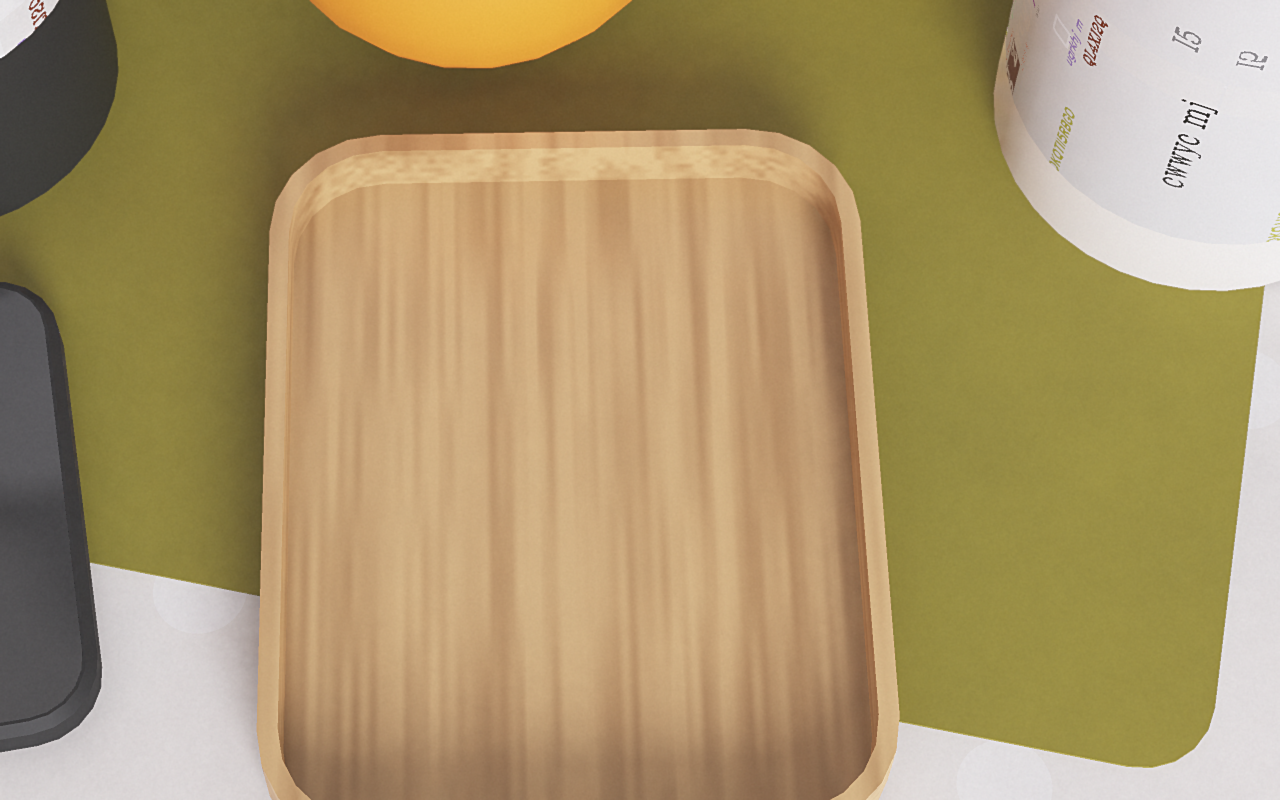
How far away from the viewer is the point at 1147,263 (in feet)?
1.518

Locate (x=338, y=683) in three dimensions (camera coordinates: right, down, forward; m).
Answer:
(-0.045, 0.042, 0.429)

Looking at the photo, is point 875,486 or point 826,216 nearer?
point 875,486

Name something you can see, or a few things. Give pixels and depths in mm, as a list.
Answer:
- tray (572, 475): 446 mm

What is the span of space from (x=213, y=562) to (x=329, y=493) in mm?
20

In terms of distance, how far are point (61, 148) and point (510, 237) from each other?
73mm

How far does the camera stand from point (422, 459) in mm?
446

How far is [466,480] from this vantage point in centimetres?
44.5

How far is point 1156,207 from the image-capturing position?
448 mm

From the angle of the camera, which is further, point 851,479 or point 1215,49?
point 851,479

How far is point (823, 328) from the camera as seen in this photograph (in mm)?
458

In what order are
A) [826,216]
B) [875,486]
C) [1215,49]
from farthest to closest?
1. [826,216]
2. [875,486]
3. [1215,49]

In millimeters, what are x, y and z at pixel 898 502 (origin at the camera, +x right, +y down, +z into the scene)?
(40, 16, 448)

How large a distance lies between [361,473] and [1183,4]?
14.2 cm

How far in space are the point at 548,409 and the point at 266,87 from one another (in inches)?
3.04

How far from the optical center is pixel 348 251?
462mm

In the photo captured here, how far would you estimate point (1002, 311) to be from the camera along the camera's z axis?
0.464 metres

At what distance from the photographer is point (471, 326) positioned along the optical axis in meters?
0.457
